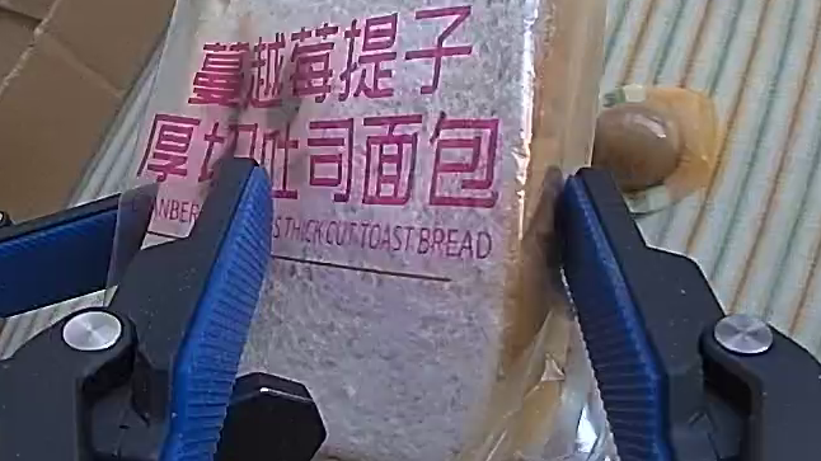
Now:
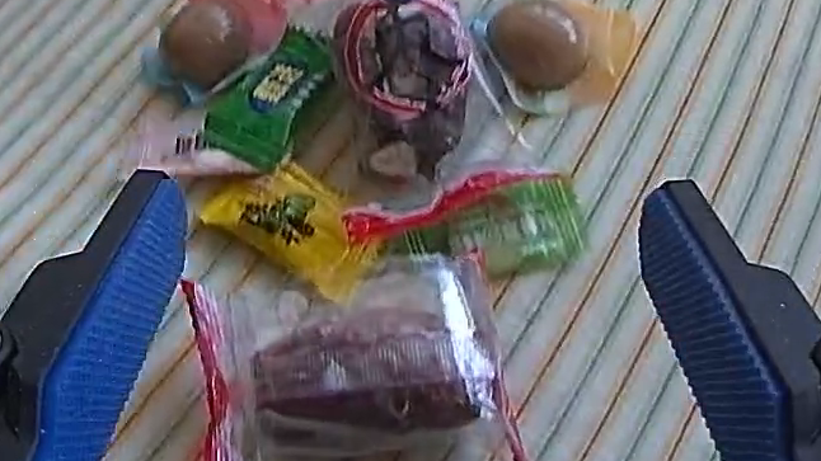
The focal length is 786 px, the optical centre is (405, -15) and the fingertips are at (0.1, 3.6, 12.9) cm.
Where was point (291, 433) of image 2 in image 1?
out of view
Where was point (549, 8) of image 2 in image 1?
[635, 112]
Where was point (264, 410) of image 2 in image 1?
out of view
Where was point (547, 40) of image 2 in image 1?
[638, 145]
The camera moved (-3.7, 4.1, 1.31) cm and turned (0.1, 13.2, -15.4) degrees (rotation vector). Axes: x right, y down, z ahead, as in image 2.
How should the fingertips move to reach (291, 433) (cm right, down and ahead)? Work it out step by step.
Match in image 1: out of view, so can't triangulate
Depth ≈ 14.3 cm
Right of the camera ≈ -2.4 cm
Down from the camera ≈ 9.3 cm
From the fingertips = (right, down, depth) − fingertips = (-2.4, 9.3, 14.3) − (0.1, 3.6, 12.9) = (-2.5, 5.7, 1.4) cm
If I closed now, would that point be between the fingertips? no
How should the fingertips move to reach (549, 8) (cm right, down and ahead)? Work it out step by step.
Match in image 1: (635, 112)
Lens distortion: small
Corrected for the turn = (635, 112) rotated by (-0.1, -13.2, 15.4) degrees = (410, 140)
Disparity in x = 410 − 549 = -139 px
Pixels from centre = 410 − 405 = 5 px
Depth = (focal length × move right − pixels from centre × move ahead) ÷ disparity = (786 × (-3.7) − 5 × 1.31) ÷ (-139) = (-2908.2 − 6.55) ÷ (-139) = -2914.75 ÷ (-139) = 21.0 cm
Right of the camera = (x − centre x) × depth ÷ focal length = (549 − 405) × 21.0 ÷ 786 = 3.8 cm
Down from the camera = (y − centre y) × depth ÷ focal length = (8 − (-15)) × 21.0 ÷ 786 = 0.6 cm
From the fingertips = (right, down, depth) − fingertips = (3.8, 0.6, 21.0) − (0.1, 3.6, 12.9) = (3.7, -3.0, 8.1) cm
If I closed now, would that point be between the fingertips? no
